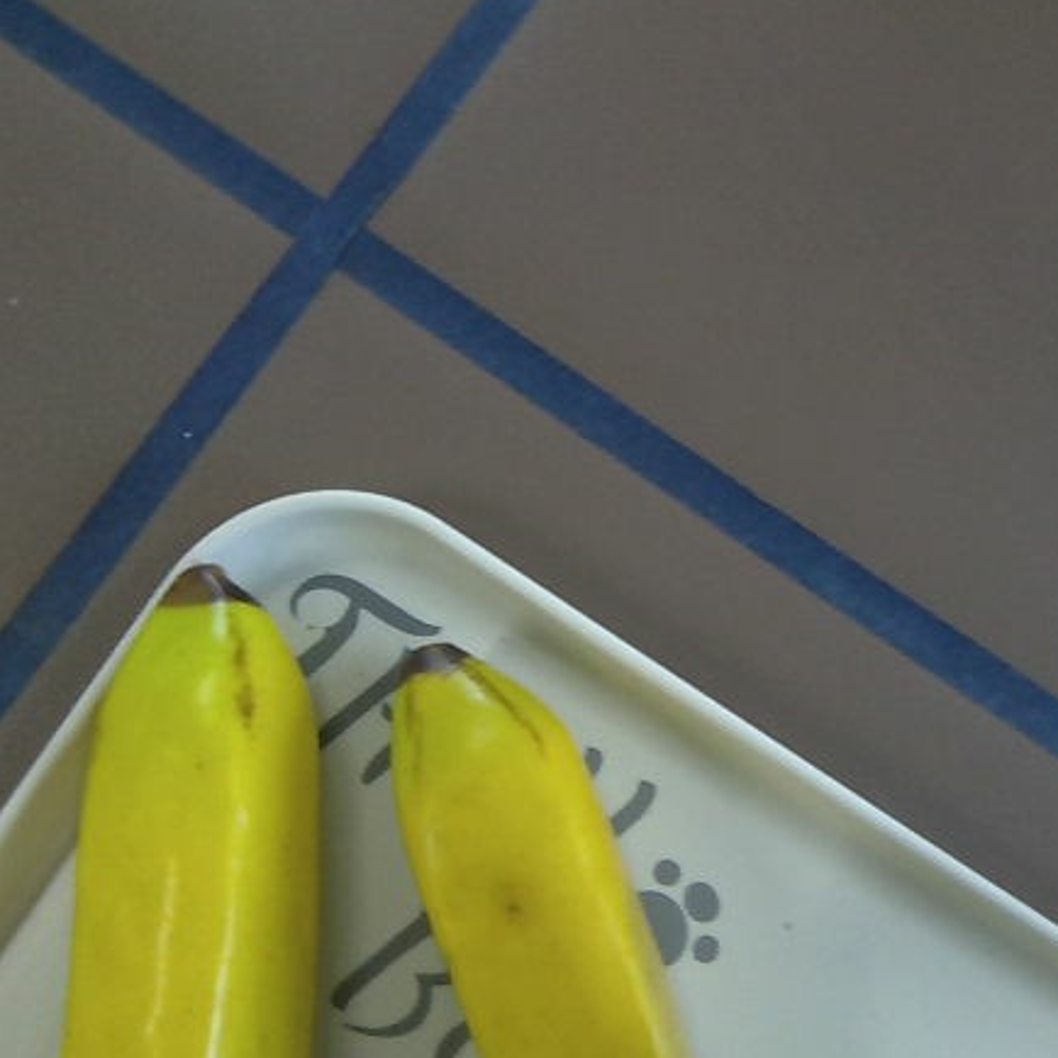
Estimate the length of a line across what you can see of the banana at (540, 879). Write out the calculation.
Real size ≈ 3.1 cm
Endpoints: (432, 919), (617, 852)
Size in pixels = √((617 - 432)² + (919 - 852)²) = 197 px
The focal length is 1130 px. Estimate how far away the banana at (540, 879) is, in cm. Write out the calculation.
Distance from the camera = focal length · real size / size in pixels = 1130 · 3.1 / 197 = 17.8 cm
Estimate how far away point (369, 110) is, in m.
0.226
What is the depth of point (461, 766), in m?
0.180
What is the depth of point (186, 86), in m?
0.223
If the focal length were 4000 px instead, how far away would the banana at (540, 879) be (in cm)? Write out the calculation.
Distance from the camera = focal length · real size / size in pixels = 4000 · 3.1 / 197 = 62.9 cm
